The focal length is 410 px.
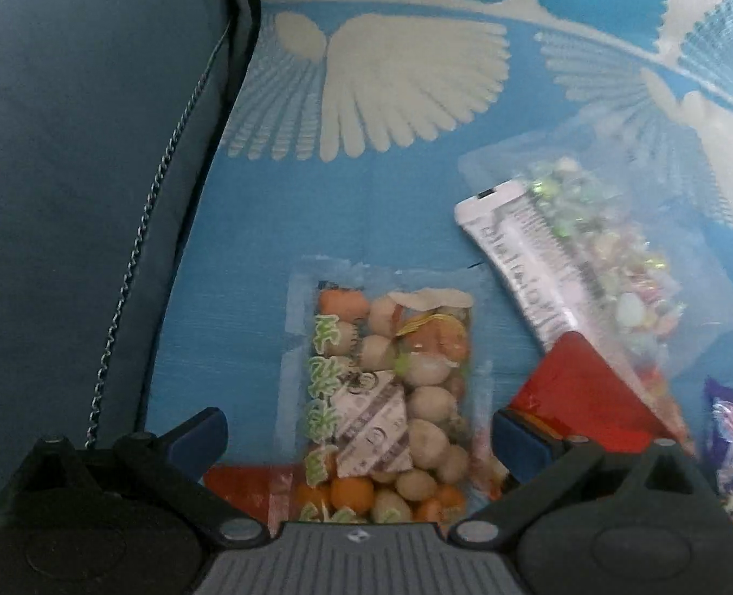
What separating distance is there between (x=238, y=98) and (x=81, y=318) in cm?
17.9

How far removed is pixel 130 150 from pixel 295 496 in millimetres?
160

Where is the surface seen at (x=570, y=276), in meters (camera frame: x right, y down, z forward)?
(0.096, -0.011, 0.172)

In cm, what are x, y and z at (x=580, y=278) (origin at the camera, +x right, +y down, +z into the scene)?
(10.2, -1.0, 17.2)

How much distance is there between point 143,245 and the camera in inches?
6.41

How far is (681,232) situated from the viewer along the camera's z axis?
19.2 centimetres

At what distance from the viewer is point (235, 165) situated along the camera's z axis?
0.212 metres

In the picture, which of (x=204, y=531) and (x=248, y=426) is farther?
(x=248, y=426)

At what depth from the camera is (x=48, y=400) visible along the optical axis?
0.103 m

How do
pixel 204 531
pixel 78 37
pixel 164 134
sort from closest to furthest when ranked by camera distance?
pixel 204 531
pixel 78 37
pixel 164 134

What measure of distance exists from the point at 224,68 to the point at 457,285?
203 millimetres

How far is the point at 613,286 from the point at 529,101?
13.6 cm

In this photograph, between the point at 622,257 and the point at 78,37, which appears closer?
the point at 78,37

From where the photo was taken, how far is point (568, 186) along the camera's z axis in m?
0.198

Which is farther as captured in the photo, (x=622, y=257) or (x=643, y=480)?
(x=622, y=257)

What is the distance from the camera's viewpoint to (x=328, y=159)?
210 millimetres

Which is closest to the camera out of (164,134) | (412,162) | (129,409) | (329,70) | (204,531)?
(204,531)

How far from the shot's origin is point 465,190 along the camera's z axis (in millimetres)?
200

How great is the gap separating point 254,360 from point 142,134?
0.117 meters

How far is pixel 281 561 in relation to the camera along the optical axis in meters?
0.050

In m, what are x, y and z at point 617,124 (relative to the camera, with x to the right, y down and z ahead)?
(0.175, -0.123, 0.223)

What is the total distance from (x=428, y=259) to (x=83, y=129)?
0.160 m

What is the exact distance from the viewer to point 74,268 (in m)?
0.118
